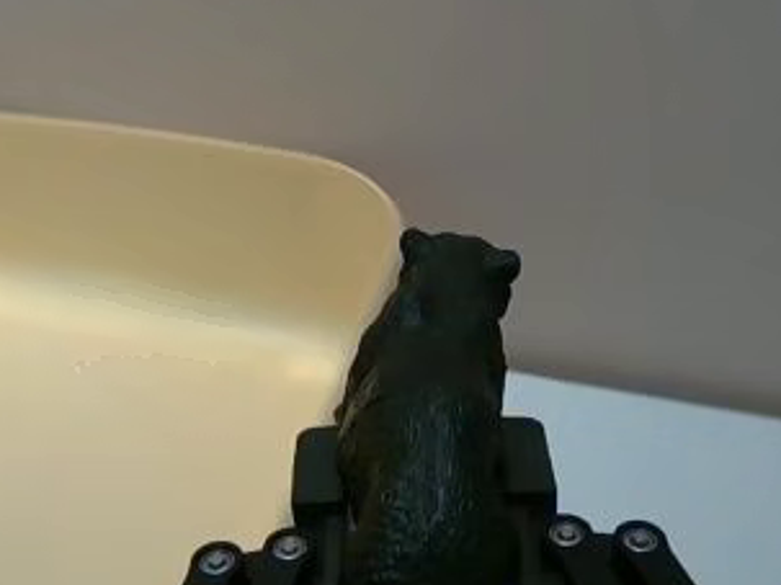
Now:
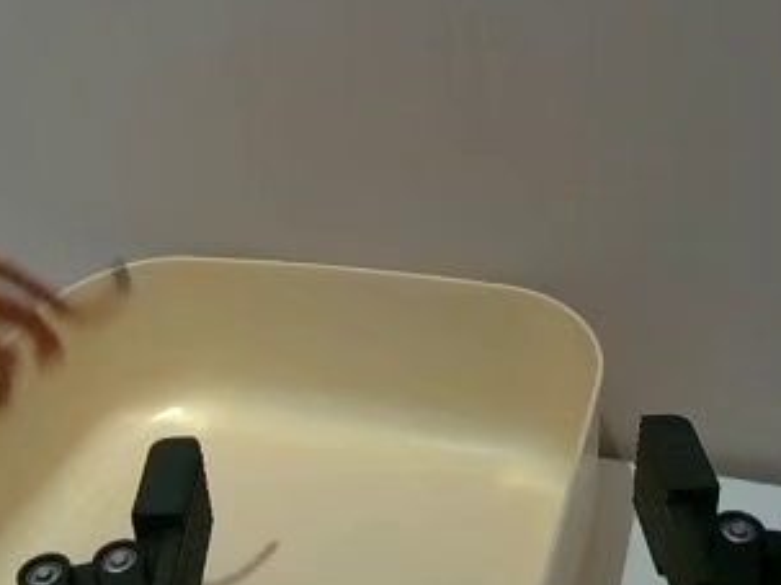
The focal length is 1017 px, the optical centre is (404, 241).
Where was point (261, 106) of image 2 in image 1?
out of view
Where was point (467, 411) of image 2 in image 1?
[255, 294]
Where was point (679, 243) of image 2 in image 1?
[488, 113]
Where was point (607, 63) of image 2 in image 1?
out of view
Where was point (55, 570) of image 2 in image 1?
on the gripper
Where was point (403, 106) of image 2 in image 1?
out of view
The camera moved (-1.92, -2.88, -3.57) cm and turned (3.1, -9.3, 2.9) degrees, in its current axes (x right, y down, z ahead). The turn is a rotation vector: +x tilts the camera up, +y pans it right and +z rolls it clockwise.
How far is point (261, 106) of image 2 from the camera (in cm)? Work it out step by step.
Same point in image 1: out of view, so can't triangulate
Depth ≈ 40.7 cm
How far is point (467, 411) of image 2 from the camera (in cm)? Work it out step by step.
Same point in image 1: (255, 294)
Lens distortion: small
Without the rotation = (255, 294) rotated by (-3.1, 9.3, -2.9) degrees = (425, 352)
Shift in y = 352 − 411 = -59 px
Pixels from centre = 352 − 241 = 111 px
Depth = (focal length × move down − pixels from centre × move ahead) / shift = (1017 × (-2.88) − 111 × (-3.57)) / (-59) = (-2928.96 − (-396.27)) / (-59) = -2532.69 / (-59) = 42.9 cm
